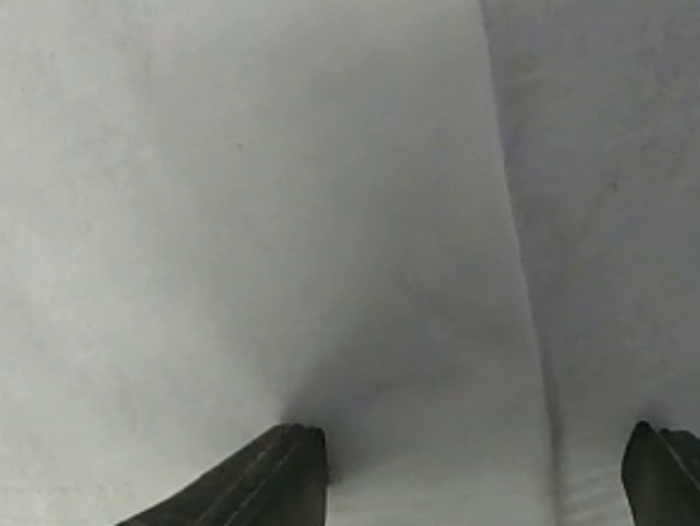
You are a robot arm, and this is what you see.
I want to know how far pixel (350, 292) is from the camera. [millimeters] 141 millimetres
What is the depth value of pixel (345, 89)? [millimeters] 127 millimetres
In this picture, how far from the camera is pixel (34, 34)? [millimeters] 130 millimetres
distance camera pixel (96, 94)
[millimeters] 133 millimetres
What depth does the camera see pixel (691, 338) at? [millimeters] 136 millimetres
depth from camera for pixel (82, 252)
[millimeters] 144 millimetres
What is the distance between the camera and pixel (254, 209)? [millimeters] 137 millimetres
